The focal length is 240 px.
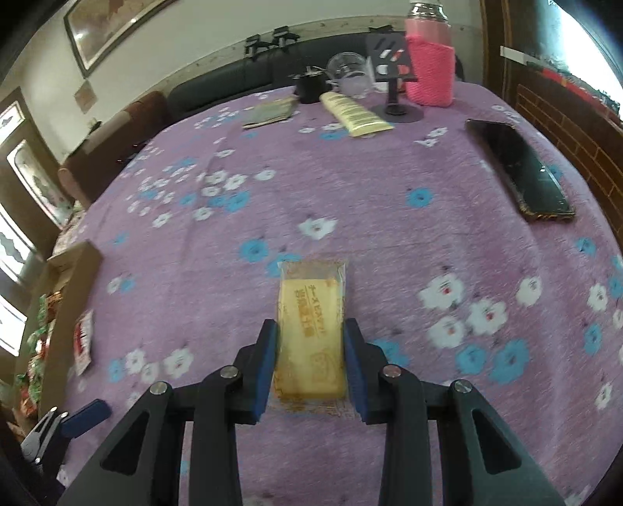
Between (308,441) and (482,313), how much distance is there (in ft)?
0.389

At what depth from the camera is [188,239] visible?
0.675 ft

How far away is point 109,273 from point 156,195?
13.1 cm

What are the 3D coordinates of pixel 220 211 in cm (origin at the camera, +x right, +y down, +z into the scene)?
(-8.7, -5.1, 21.8)

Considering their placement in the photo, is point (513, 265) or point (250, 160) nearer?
point (513, 265)

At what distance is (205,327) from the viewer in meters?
0.149

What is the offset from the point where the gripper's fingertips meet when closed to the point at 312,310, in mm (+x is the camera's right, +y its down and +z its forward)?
(0, -12, -3)

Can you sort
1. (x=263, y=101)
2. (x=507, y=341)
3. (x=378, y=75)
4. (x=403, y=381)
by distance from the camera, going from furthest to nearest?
(x=263, y=101) > (x=378, y=75) > (x=507, y=341) > (x=403, y=381)

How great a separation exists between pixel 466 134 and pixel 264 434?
333 millimetres

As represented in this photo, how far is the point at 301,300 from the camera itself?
0.428 ft

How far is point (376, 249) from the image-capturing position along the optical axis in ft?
0.507

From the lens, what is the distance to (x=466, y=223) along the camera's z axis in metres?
0.146

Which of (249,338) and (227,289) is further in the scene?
(227,289)

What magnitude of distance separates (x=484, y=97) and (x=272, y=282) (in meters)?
0.484

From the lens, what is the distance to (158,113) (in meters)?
1.235

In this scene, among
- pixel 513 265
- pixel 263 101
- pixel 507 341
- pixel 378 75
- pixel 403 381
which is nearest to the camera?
pixel 403 381

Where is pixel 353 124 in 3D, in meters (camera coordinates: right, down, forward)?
(0.051, -0.164, 0.245)

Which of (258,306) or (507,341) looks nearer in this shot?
(507,341)

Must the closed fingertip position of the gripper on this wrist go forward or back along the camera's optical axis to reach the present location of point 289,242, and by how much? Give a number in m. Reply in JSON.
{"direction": "forward", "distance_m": 0.046}

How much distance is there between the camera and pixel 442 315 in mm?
118

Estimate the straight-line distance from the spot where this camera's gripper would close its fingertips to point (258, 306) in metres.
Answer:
0.042

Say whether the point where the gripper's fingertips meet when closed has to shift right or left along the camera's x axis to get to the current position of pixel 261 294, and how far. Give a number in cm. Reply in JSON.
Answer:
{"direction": "left", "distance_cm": 3.3}

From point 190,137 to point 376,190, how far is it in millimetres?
436

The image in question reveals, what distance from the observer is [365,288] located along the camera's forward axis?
14.1cm

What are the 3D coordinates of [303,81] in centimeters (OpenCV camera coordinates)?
(-1.1, -31.4, 32.7)

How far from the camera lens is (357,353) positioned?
9.2cm

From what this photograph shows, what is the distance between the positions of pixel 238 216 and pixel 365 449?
0.200 m
